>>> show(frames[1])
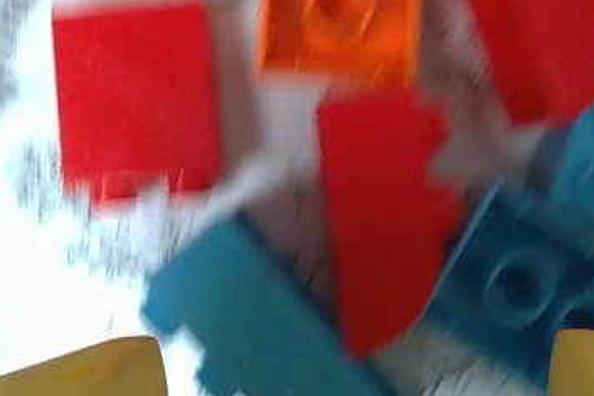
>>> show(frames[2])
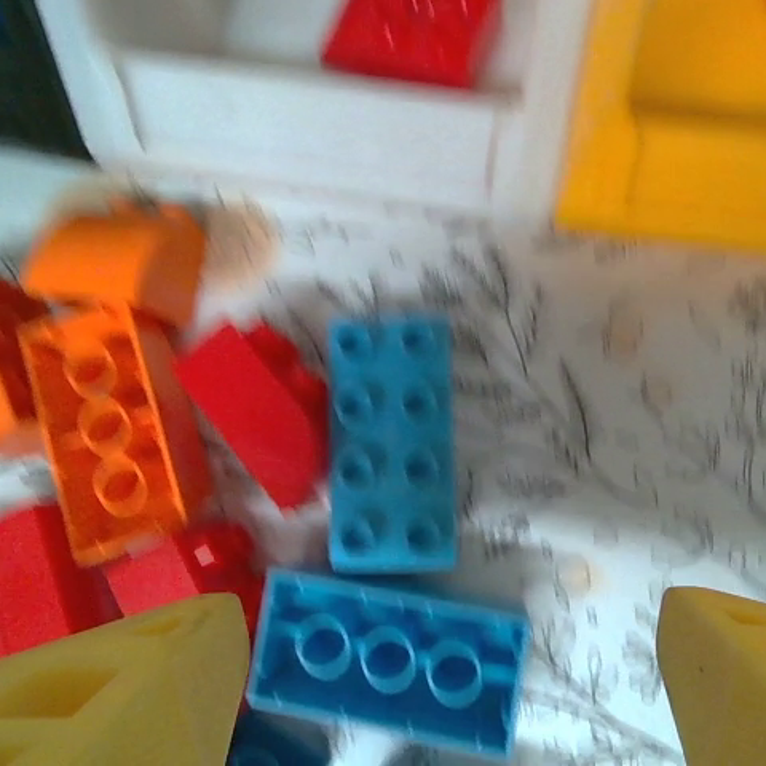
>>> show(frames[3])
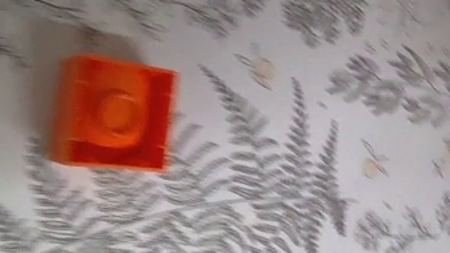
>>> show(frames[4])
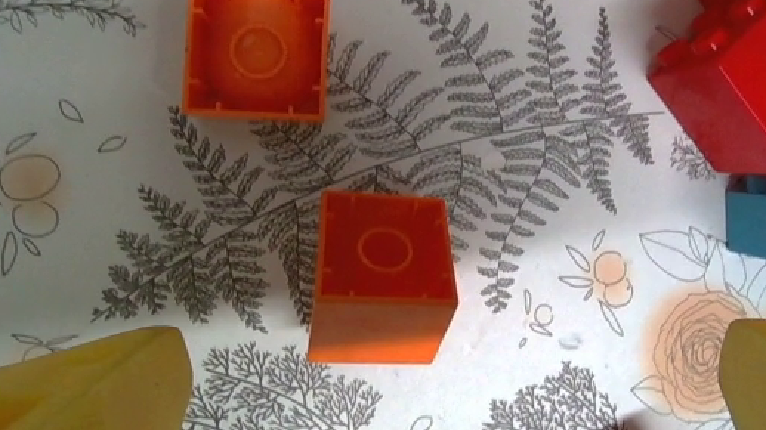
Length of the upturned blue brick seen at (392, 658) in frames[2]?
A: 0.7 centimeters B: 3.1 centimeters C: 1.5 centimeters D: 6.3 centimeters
D
